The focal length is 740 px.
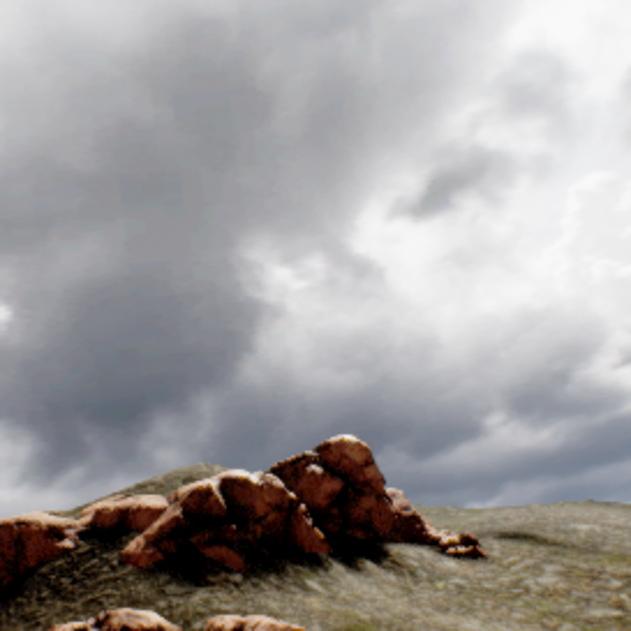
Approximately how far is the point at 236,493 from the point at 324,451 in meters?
11.2

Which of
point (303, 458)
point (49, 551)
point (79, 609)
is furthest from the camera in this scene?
point (303, 458)

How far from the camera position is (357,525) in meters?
50.3

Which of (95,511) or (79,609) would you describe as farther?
(95,511)

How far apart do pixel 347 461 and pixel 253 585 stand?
630 inches

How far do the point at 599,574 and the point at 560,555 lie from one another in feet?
65.9

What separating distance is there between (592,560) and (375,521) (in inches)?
939

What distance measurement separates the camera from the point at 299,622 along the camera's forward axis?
34.1 meters

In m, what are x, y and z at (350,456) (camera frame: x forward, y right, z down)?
(52.37, 2.28, 10.38)

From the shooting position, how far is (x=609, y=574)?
1826 inches

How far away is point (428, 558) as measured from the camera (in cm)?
4827

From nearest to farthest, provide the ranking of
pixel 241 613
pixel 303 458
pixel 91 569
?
pixel 241 613 → pixel 91 569 → pixel 303 458

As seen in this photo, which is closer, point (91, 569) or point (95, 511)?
point (91, 569)

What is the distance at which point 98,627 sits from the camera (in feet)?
108

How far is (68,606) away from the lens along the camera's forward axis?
37.4 metres

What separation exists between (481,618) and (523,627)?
2.07 metres

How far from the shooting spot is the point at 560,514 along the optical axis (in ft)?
256

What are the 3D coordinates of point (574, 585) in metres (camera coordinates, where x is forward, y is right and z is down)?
(44.87, 15.28, 16.49)

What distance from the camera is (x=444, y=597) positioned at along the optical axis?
139 feet

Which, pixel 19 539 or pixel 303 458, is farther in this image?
pixel 303 458

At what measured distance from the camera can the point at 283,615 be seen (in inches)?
1368

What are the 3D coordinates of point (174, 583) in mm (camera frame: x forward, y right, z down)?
(37427, -7325, 14017)

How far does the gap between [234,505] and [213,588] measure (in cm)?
627
